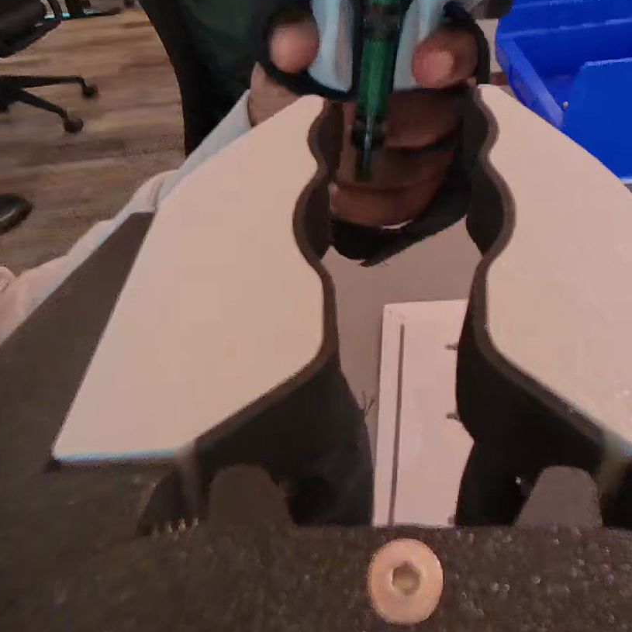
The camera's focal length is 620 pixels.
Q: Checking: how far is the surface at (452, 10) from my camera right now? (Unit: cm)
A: The depth is 15.6cm.
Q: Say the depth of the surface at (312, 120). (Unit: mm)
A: Depth: 109mm.
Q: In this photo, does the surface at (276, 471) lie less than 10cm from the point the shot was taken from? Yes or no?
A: yes
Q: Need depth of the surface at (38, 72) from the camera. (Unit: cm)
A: Roughly 326.5cm from the viewpoint.
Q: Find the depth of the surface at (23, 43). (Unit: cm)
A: I'd estimate 235.9cm.
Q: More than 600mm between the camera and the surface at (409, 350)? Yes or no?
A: no
